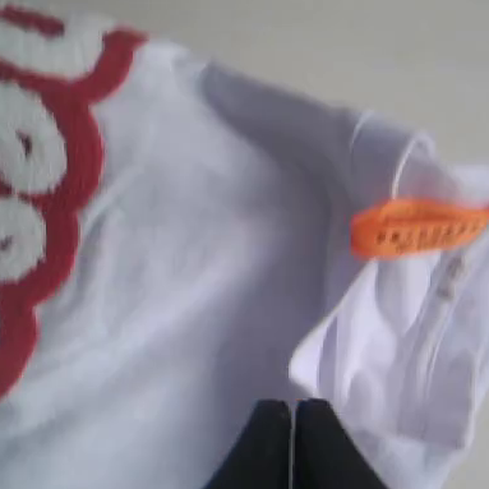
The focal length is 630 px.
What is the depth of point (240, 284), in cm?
23.6
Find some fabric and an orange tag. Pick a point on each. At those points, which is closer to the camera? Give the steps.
Fabric: at (213, 295), depth ~ 23.3 cm
Orange tag: at (401, 226), depth ~ 18.4 cm
Comparison: 18.4 < 23.3
Closer: orange tag
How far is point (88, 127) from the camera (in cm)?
21.1
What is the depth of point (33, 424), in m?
0.215
